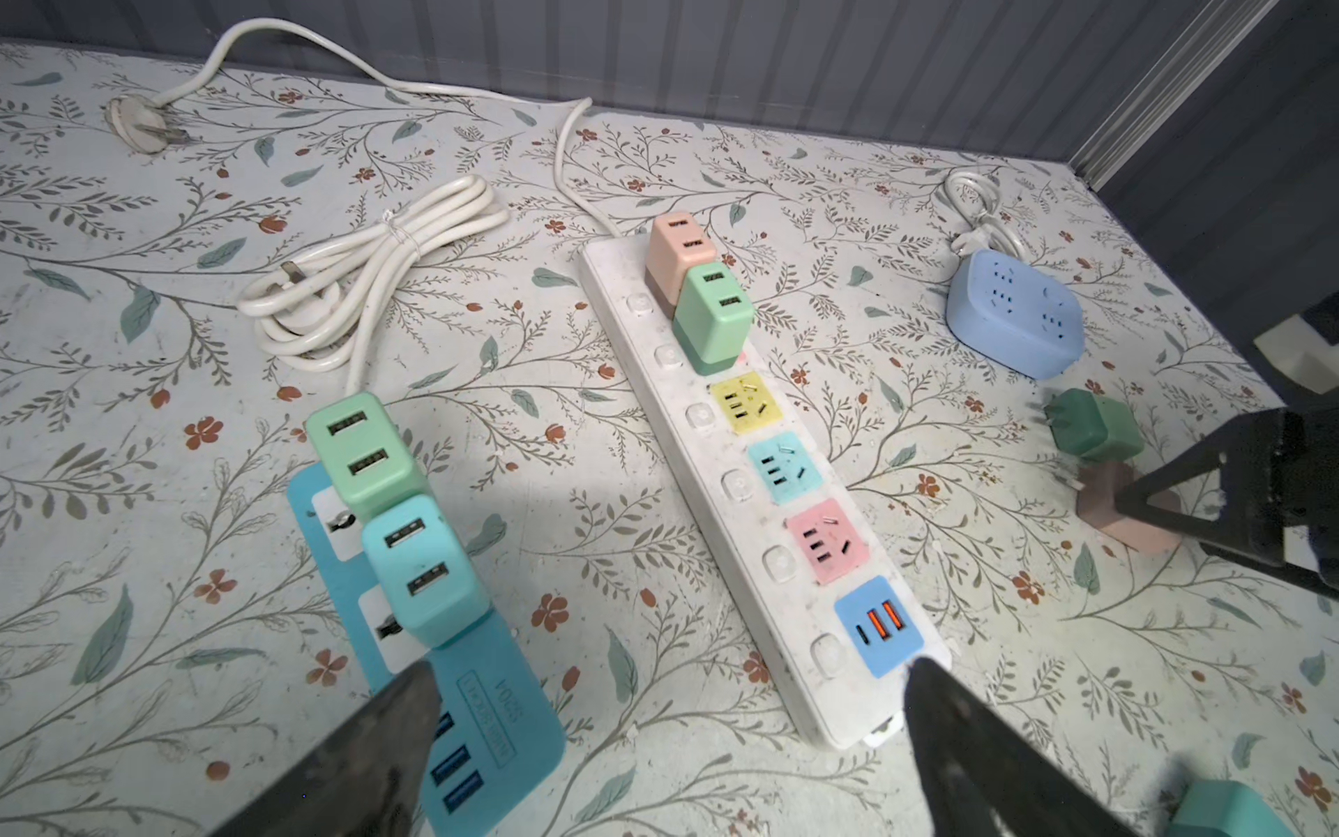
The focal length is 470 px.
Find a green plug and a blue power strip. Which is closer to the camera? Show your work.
Green plug: at (713, 315), depth ≈ 24.4 cm
Blue power strip: at (499, 742), depth ≈ 17.4 cm
Compare the depths: 17.4 < 24.4
Closer to the camera: blue power strip
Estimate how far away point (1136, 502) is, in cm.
28.2
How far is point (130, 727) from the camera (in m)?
0.180
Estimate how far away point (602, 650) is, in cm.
22.4
